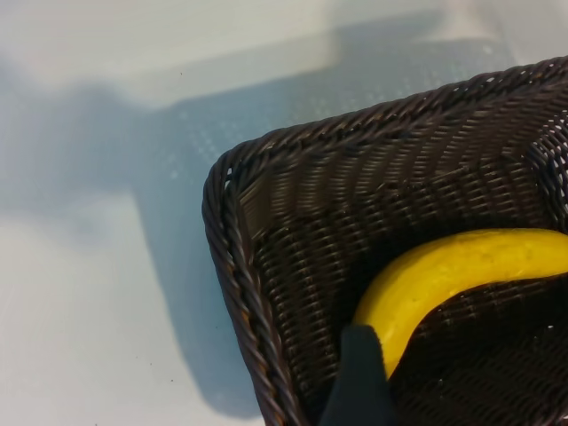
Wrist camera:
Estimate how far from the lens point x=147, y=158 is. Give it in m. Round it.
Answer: approx. 0.17 m
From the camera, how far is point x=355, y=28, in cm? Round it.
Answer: approx. 20 cm
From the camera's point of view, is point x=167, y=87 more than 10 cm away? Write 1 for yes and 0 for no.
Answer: 1
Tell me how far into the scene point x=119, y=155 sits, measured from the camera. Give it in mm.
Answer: approx. 170 mm
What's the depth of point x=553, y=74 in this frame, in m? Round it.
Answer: approx. 0.17 m
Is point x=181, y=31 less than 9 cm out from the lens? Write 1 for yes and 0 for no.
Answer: 0
